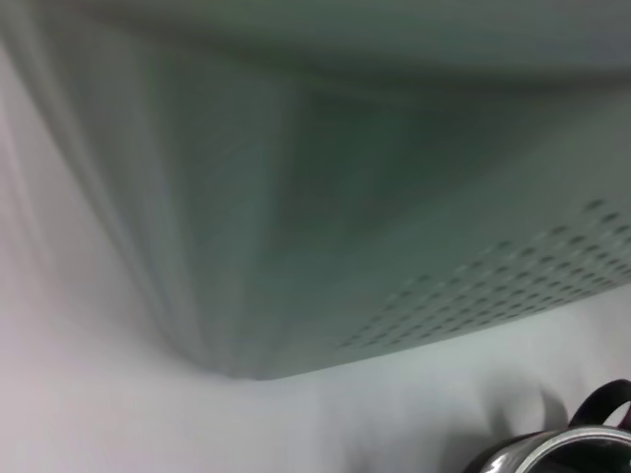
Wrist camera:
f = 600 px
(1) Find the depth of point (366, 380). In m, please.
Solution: approx. 0.218 m
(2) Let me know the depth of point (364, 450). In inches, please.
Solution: approx. 8.2 in
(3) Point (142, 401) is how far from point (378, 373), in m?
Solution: approx. 0.083 m
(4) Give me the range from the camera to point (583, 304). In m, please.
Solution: approx. 0.243 m
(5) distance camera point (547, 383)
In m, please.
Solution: approx. 0.229 m
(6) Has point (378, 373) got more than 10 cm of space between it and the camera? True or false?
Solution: true
